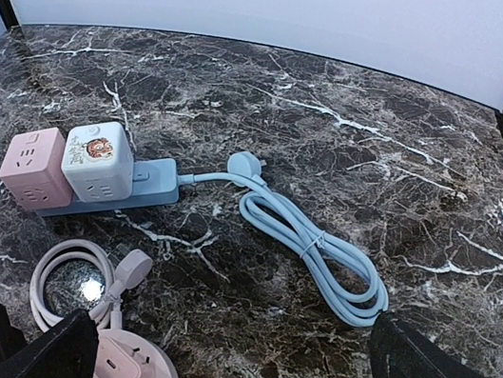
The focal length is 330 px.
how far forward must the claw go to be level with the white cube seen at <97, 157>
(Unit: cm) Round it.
About 19 cm
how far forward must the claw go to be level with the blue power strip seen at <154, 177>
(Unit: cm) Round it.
About 23 cm
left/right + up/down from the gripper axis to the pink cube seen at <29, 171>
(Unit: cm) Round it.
19 cm left; 3 cm down
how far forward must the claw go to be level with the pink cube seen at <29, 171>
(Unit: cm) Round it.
About 17 cm
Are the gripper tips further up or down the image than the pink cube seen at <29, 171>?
Down
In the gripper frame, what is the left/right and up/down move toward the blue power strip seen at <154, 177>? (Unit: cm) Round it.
8 cm left; 6 cm down
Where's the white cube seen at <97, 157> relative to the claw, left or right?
Left
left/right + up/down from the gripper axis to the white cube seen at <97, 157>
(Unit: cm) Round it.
12 cm left; 2 cm down
